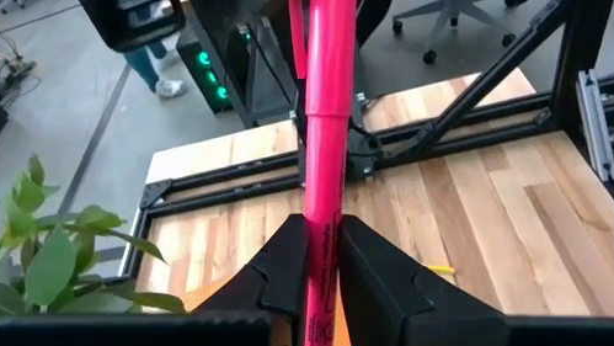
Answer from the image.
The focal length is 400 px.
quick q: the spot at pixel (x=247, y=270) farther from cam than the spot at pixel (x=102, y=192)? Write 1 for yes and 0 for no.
0
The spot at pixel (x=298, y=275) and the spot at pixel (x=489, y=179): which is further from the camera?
the spot at pixel (x=489, y=179)
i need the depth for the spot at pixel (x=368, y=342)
around 0.077 m
